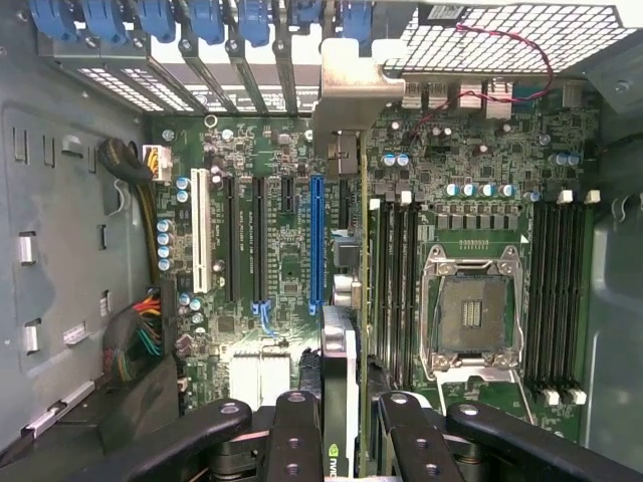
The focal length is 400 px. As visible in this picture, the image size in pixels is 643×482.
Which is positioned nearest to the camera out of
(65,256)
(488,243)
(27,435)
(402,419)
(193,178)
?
(402,419)

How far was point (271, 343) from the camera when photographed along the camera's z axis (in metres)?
0.29

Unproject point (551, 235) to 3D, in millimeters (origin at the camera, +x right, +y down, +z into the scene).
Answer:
(169, -7, 288)

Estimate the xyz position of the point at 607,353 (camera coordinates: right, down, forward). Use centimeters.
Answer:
(20.7, 7.8, 28.2)

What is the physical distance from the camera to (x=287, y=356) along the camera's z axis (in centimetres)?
29.4

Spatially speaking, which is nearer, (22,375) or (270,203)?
(22,375)

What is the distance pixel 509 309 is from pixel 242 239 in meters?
0.20

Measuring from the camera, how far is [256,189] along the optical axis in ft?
0.90

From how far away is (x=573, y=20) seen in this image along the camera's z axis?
0.573 feet

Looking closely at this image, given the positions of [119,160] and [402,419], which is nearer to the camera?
[402,419]

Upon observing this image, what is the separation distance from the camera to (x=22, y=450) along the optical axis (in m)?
0.16

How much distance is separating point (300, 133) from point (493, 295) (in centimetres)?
18.6

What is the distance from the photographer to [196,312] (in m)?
0.29

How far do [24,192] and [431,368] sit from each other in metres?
0.27

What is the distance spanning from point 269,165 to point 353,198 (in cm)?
6.4

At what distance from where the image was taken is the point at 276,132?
0.915 ft

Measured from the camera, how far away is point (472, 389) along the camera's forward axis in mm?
302
